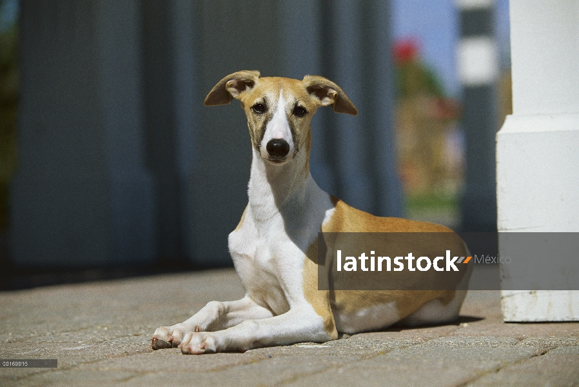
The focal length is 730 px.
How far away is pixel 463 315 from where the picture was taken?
15.3 feet

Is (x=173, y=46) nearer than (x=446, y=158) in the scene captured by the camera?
Yes

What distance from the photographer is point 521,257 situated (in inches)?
158

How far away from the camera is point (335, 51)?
36.7ft

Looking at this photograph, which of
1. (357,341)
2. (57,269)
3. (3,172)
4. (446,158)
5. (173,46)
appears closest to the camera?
(357,341)

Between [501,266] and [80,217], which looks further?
[80,217]

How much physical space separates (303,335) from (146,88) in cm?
739

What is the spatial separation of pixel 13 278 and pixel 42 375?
5.20m

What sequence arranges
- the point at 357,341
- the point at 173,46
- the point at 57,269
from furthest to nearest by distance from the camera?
the point at 173,46 → the point at 57,269 → the point at 357,341

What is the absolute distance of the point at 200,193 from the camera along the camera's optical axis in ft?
29.2

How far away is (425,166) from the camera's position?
44.8 metres

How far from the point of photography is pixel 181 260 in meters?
9.70

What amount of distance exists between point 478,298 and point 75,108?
561 cm

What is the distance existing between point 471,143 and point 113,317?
487 inches

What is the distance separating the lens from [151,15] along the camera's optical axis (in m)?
10.1

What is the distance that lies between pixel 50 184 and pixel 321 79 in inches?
235

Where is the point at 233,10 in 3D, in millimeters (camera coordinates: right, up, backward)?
(-700, 2268, -9016)

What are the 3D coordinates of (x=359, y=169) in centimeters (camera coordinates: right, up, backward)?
(118, 40, -1227)

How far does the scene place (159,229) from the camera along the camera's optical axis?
9.98 m

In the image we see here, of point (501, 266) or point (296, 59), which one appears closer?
point (501, 266)

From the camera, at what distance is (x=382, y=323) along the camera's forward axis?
13.1 feet

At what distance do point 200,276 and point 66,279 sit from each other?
134cm

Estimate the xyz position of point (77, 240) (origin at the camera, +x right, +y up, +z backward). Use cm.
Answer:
(-256, -57, -880)
